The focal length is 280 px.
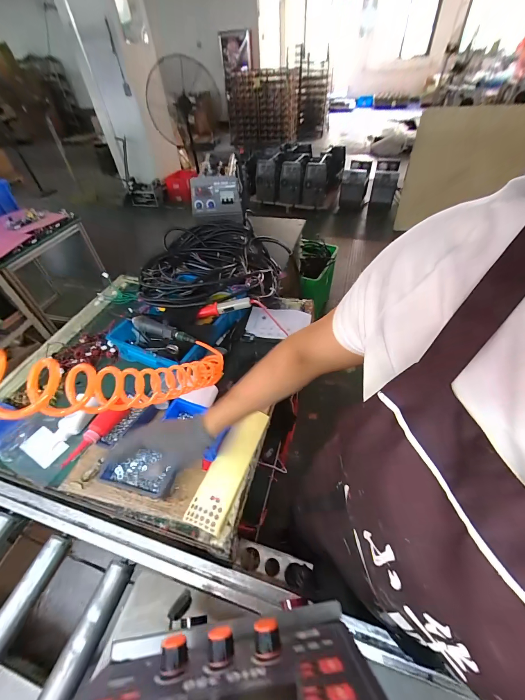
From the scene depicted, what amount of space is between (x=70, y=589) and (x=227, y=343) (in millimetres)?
1065

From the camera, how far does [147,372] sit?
467mm

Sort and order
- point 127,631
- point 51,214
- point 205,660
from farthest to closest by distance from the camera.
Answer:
point 51,214 > point 127,631 > point 205,660

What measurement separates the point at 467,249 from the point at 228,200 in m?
1.091

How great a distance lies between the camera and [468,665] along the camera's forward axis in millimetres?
176

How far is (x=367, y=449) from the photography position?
23.8cm

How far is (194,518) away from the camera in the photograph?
53.6 cm

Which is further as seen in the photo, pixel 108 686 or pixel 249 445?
pixel 249 445

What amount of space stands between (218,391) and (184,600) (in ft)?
1.351

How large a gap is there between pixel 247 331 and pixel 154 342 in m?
0.283

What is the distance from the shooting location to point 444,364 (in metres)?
0.194

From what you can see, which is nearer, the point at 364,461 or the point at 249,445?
the point at 364,461

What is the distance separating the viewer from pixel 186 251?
1.124 meters

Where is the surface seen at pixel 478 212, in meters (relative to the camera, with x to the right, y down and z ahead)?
(0.143, -0.091, 0.186)

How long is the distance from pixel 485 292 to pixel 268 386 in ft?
1.013

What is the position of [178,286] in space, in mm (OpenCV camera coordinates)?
(-272, -206, 909)

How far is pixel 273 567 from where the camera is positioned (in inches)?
21.96

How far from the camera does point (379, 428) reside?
22.8 cm

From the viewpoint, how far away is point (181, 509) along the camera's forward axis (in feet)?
1.848

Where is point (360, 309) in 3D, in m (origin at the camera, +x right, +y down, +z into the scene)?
(0.100, -0.042, 0.286)

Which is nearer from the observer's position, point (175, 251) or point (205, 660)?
point (205, 660)

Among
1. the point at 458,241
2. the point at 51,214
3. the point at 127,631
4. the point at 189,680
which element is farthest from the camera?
the point at 51,214

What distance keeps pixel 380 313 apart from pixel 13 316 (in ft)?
6.328
